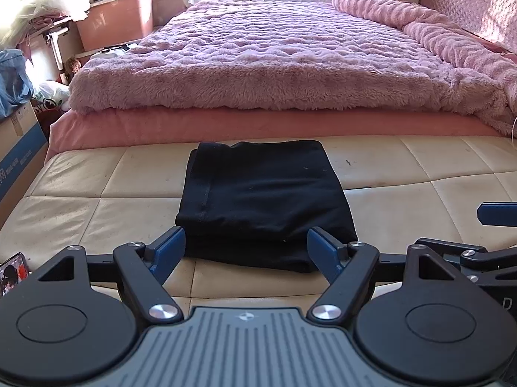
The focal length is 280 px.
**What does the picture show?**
A folded black garment or cloth lies on a cream padded surface in front of a bed with fluffy pink bedding, with a dark two-fingered gripper in the foreground.

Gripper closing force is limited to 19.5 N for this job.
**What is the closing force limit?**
19.5 N

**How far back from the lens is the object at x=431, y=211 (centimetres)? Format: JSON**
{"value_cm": 36.8}

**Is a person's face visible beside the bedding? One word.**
No

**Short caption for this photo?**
Folded black cloth by a bed

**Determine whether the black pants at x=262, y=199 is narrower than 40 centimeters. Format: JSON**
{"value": true}

